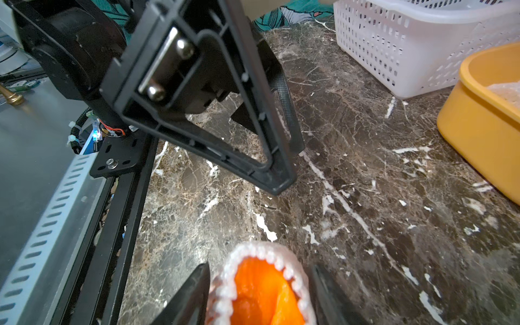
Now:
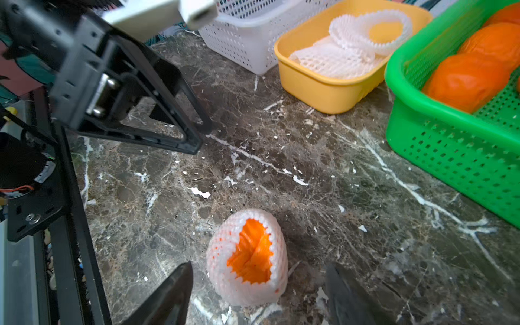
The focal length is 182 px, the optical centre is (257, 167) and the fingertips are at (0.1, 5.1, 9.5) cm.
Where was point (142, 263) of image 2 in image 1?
[170, 279]
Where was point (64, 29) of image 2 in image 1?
out of view
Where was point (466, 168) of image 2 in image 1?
out of view
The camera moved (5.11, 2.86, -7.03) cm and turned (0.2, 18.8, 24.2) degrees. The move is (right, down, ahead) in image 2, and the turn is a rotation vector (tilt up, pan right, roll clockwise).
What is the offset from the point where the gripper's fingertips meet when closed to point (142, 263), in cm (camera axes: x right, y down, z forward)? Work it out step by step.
Match in image 1: (170, 279)
Lens distortion: small
Without the rotation = (170, 279) rotated by (-0.2, -18.8, -24.2) degrees = (154, 346)
Parallax in y = 346 - 263 = 83 px
Pixels from centre = 346 - 167 = 179 px
Depth = (focal length * move down - pixels from centre * move ahead) / parallax = (182 * 2.86 - 179 * (-7.03)) / 83 = (520.52 - (-1258.37)) / 83 = 1778.89 / 83 = 21.4 cm
Right of the camera ~ -13.6 cm
Down from the camera ~ 10.5 cm
Offset = (right, down, depth) - fingertips = (-13.6, 10.5, 21.4) - (0.1, 5.1, 9.5) = (-13.7, 5.4, 11.9) cm
Between the fingers? no
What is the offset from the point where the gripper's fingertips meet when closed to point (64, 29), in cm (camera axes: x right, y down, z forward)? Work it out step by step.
Match in image 1: out of view, so can't triangulate
Depth by eye ~ 13.3 cm
Right of the camera ~ -14.1 cm
Down from the camera ~ -9.4 cm
Offset = (right, down, depth) - fingertips = (-14.1, -9.4, 13.3) - (0.1, 5.1, 9.5) = (-14.2, -14.5, 3.8) cm
Between the fingers? no
